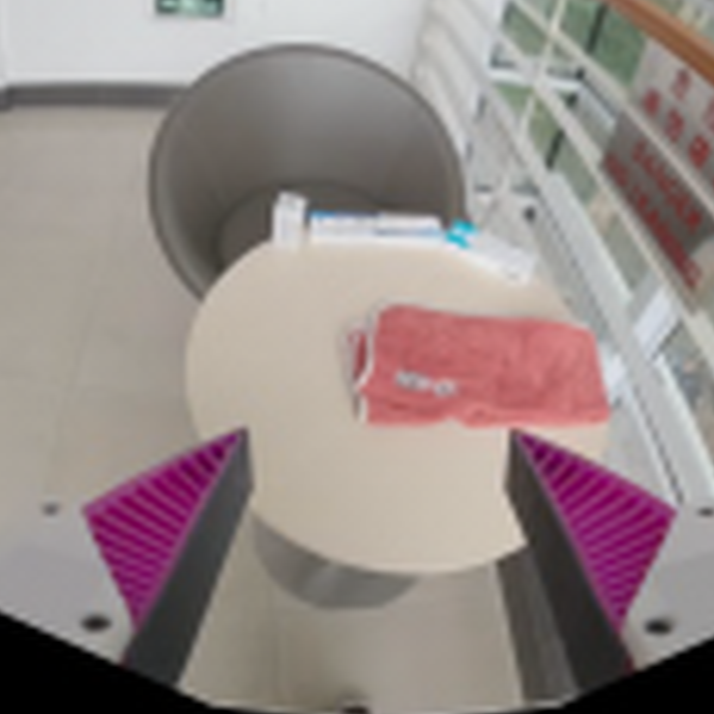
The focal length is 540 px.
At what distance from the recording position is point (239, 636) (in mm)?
1220

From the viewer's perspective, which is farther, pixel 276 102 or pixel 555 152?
pixel 555 152

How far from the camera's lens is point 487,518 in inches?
24.78

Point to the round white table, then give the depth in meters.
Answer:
(313, 381), 0.719 meters

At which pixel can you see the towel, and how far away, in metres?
(487, 369), 0.740 metres

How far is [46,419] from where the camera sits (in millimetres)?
1419

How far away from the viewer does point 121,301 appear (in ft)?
5.649

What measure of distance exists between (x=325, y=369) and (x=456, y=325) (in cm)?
19.7

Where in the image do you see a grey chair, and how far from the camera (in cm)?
(301, 152), 141.9 cm

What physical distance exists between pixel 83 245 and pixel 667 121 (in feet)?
6.235

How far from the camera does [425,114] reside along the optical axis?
1.331 m

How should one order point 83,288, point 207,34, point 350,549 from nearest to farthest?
1. point 350,549
2. point 83,288
3. point 207,34

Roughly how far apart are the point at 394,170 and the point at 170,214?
0.625 metres

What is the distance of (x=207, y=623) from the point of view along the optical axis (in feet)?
4.021

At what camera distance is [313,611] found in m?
1.288

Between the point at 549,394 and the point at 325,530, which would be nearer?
the point at 325,530

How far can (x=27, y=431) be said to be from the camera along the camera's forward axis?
1380mm

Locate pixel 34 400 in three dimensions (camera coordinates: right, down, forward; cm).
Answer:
(-97.5, 18.5, 144.4)

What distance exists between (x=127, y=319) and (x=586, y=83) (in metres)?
2.566

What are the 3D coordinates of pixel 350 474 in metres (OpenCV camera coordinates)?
(-0.008, 0.144, 0.647)
